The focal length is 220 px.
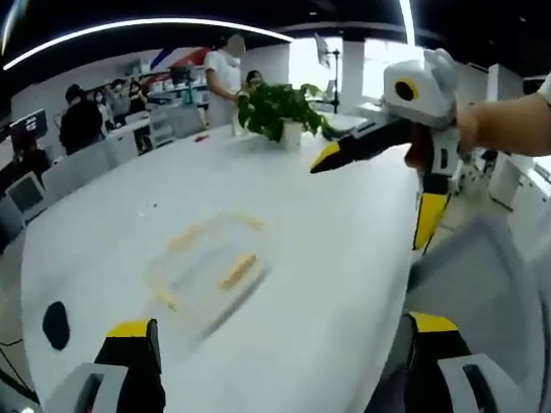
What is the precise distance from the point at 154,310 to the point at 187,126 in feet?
8.78

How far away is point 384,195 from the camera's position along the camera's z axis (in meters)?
0.54

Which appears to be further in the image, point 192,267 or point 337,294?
point 192,267

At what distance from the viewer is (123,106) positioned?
3.23 meters

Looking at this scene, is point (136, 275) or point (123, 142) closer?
point (136, 275)

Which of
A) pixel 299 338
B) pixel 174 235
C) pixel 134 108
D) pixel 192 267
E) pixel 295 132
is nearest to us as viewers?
pixel 299 338

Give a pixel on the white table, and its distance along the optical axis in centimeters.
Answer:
[337, 311], 26.5 centimeters

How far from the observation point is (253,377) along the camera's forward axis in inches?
7.45

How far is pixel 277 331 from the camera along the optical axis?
24.4 centimetres

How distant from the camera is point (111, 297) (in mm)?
267

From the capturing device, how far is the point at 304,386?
0.584 ft

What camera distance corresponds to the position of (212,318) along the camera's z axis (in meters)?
0.26

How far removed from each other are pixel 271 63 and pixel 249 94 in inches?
233.05

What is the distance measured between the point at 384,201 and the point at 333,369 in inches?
17.17

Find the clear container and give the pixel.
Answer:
[211, 265]

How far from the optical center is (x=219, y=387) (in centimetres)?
17.5

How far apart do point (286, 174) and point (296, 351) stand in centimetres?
50.6

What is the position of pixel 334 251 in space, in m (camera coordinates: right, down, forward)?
(0.106, 0.080, 0.368)

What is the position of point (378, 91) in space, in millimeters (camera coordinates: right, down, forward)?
(2470, -2863, 4289)
